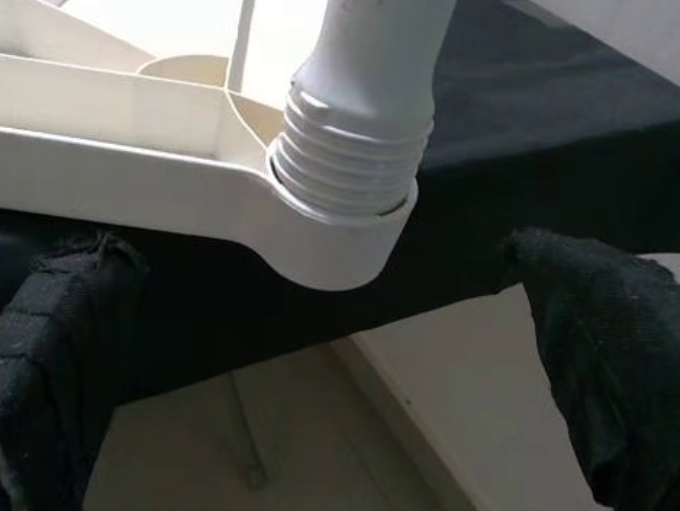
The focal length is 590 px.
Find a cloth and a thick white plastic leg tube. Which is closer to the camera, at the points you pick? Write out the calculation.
Cloth: at (643, 368), depth ≈ 6.9 cm
Thick white plastic leg tube: at (347, 154), depth ≈ 17.6 cm
Comparison: 6.9 < 17.6
Closer: cloth
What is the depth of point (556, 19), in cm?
45.9
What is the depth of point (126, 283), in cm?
9.4
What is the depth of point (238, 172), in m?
0.177
